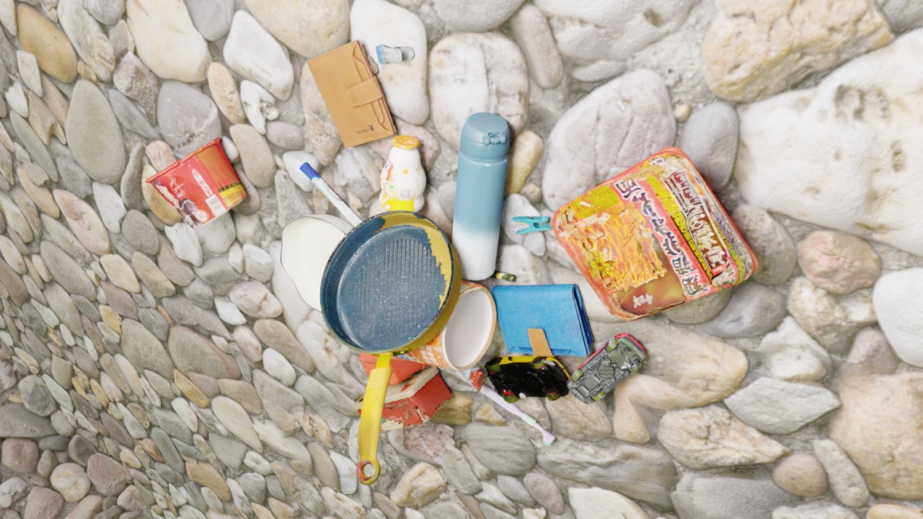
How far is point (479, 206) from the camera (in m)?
0.819
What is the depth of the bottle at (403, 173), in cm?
90.4
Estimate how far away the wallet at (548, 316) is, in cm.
91.6
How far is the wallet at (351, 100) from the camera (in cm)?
90.7
